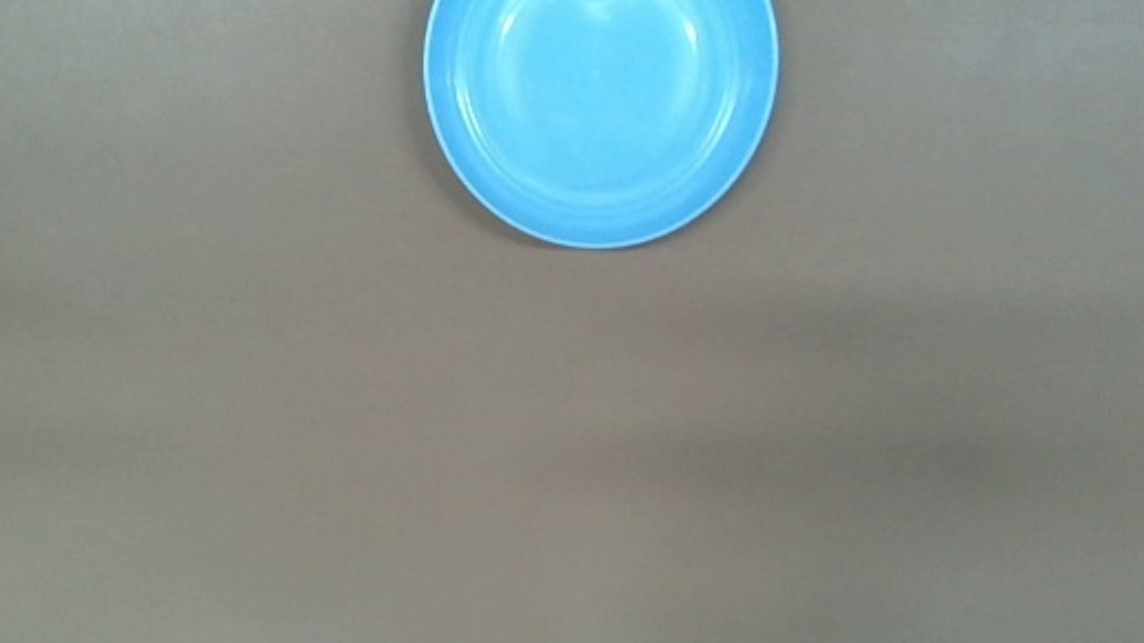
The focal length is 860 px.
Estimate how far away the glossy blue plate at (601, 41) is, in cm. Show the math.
True span ≈ 19.8 cm
Edge pixels: (424, 60), (777, 60)
Span in the image = 777 − 424 = 353 px
Depth = focal length × true span ÷ span in the image = 860 × 19.8 ÷ 353 = 48.2 cm
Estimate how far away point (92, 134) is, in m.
0.510
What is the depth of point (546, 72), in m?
0.492
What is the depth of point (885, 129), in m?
0.507
